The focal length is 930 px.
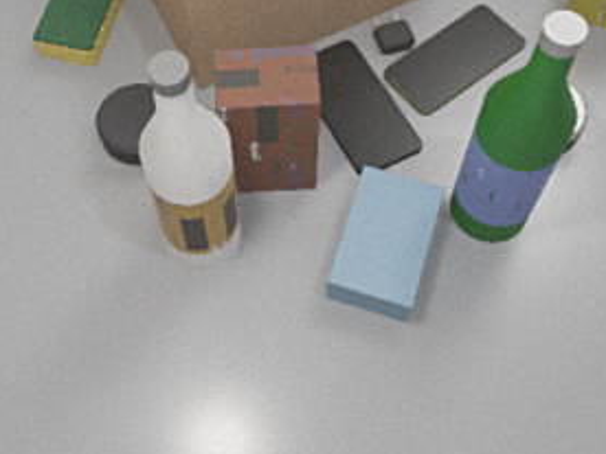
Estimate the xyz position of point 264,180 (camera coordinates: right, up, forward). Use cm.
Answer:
(-3.9, 4.7, 93.3)

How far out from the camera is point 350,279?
0.872 m

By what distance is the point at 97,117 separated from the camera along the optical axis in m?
0.951

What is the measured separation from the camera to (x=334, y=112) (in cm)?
98.5

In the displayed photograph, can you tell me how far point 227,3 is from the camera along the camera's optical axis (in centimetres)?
89.4

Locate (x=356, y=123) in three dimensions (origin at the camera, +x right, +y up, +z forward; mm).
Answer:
(56, 109, 980)

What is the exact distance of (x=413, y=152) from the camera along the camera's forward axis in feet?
3.175

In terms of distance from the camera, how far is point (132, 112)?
95.2 cm

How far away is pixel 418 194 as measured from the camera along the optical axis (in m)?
0.909

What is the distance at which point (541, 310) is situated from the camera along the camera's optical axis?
0.909m

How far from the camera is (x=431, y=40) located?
1.024m

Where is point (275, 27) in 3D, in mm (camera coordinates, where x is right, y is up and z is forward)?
(-28, 211, 970)
